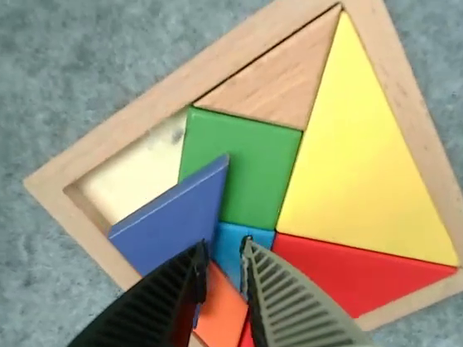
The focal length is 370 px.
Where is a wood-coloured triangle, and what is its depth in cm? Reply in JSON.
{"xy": [274, 90], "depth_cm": 11.1}
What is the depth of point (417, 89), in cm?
11.1
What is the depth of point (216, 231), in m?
0.130
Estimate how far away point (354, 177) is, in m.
0.122
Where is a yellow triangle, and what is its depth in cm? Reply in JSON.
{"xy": [357, 194], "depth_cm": 12.4}
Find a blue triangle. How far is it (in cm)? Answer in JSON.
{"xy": [180, 219], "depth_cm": 12.4}
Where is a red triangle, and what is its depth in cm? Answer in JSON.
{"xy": [363, 279], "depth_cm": 13.7}
